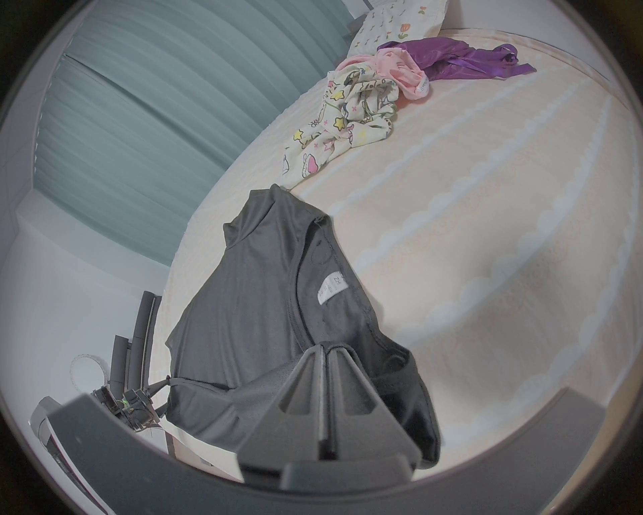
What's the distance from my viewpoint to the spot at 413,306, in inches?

4.6 in

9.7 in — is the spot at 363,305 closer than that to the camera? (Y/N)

Y

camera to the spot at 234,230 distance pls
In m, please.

0.357 m

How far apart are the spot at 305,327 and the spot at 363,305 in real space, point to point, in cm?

6.1 cm

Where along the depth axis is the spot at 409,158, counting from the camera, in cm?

17.1 cm

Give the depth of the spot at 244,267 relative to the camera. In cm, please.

27.9 cm

